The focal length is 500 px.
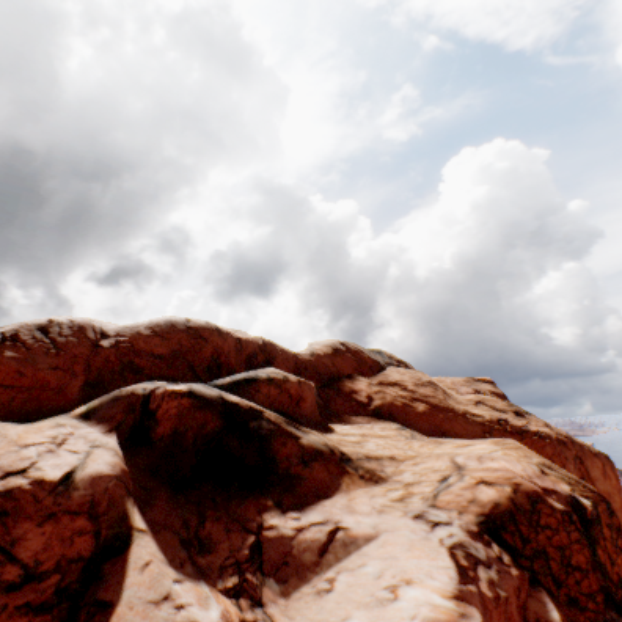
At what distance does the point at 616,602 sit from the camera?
17.0 meters

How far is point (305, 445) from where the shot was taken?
21.4 meters

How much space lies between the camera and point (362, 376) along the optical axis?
35.2 meters

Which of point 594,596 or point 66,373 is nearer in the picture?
point 594,596

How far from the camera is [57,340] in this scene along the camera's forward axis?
24.8m

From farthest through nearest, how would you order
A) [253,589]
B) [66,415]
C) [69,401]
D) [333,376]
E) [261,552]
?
[333,376], [69,401], [66,415], [261,552], [253,589]

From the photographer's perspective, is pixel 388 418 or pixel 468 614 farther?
pixel 388 418

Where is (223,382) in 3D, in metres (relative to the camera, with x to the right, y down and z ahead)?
(-4.34, 3.48, 24.14)

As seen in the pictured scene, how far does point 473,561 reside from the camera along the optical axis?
15.6 m

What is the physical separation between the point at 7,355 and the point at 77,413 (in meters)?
5.17

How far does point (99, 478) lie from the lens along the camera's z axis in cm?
1581

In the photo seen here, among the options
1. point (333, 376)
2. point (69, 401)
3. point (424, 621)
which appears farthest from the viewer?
point (333, 376)

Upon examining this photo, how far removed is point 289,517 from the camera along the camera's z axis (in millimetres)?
17953

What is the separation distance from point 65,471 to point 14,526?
203cm

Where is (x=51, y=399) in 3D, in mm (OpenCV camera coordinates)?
(-12724, 4406, 23461)

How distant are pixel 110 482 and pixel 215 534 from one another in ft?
12.4

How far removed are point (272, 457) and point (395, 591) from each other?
24.4 feet

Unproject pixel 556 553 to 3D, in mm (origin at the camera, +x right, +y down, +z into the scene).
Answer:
(7506, 7579, 17521)

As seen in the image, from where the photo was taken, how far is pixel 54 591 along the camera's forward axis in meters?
13.5

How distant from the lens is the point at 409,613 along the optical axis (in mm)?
13414

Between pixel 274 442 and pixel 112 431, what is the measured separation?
6501 mm

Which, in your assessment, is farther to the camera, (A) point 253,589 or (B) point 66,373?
(B) point 66,373

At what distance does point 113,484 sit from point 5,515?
123 inches
